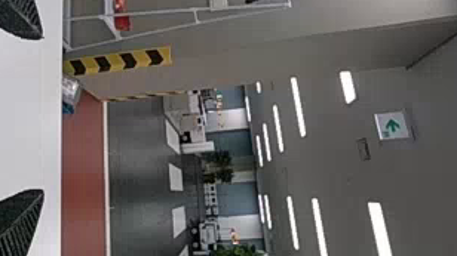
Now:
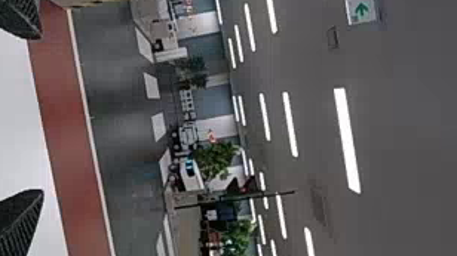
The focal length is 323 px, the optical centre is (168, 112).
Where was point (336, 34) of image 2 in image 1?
[367, 147]
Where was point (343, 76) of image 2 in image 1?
[378, 189]
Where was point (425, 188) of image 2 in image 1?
out of view
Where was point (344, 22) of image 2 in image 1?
[375, 137]
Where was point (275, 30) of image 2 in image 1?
[303, 133]
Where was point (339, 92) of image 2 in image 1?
[373, 206]
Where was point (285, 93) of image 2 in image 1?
[315, 200]
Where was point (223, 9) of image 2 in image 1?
[252, 107]
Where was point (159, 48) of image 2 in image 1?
[187, 140]
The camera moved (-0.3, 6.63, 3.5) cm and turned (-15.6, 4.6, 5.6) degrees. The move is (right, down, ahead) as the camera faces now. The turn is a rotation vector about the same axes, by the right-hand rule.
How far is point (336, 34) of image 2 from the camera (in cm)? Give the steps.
Match in image 1: (367, 147)
Lens distortion: small
With the camera's turn undone = (367, 147) rotated by (15.6, -4.6, -5.6) degrees = (334, 41)
Shift in y = 41 - 34 = 7 px, too small to triangulate
Depth by eye ~ 365.0 cm
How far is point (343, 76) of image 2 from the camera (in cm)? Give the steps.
Match in image 1: (378, 189)
Lens distortion: small
With the camera's turn undone = (378, 189) rotated by (15.6, -4.6, -5.6) degrees = (341, 80)
Shift in y = 80 - 76 = 4 px, too small to triangulate
Depth by eye ~ 364.0 cm
